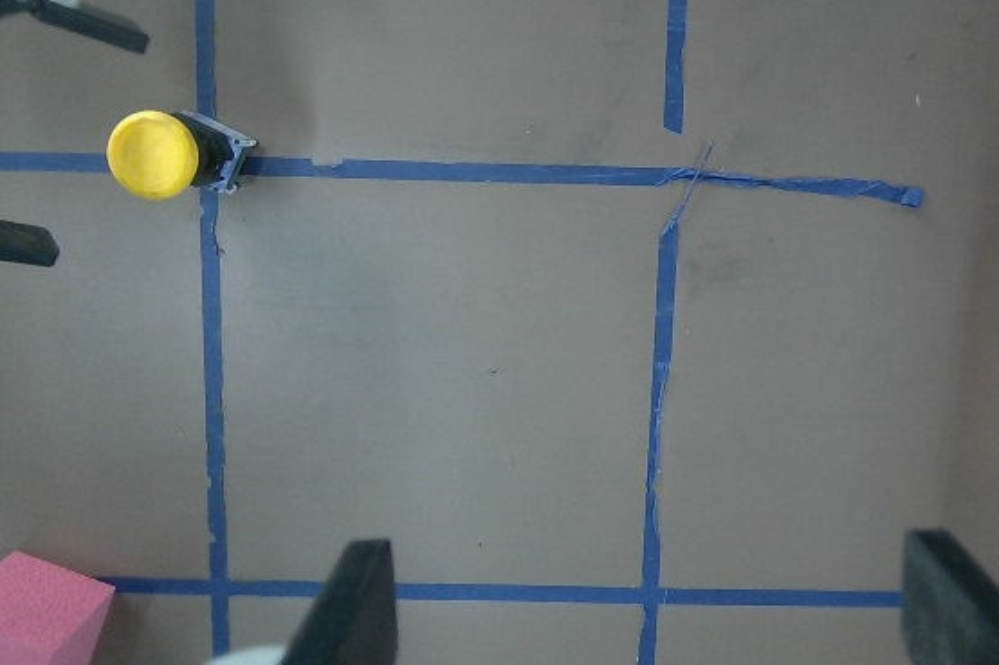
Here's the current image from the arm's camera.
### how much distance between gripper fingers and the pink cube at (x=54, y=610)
Approximately 417 mm.

